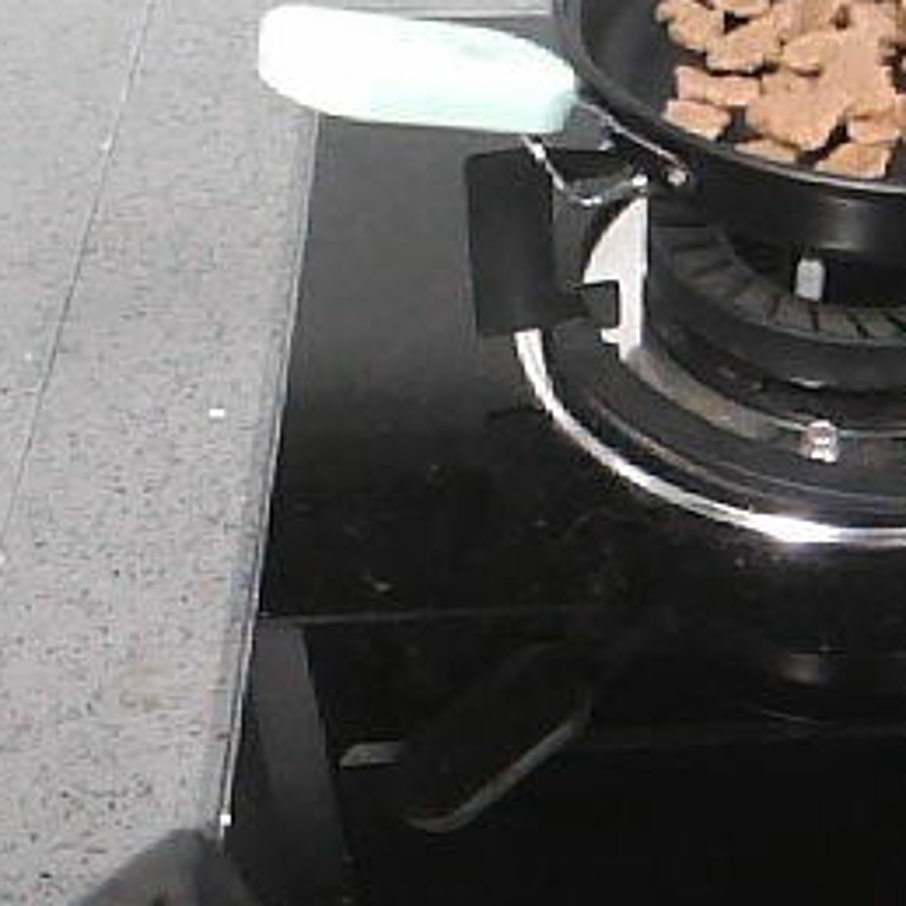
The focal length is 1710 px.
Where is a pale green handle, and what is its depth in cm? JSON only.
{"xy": [383, 68], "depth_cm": 31.6}
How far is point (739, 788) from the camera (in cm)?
34.9
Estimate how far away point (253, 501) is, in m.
0.41
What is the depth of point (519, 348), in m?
0.44
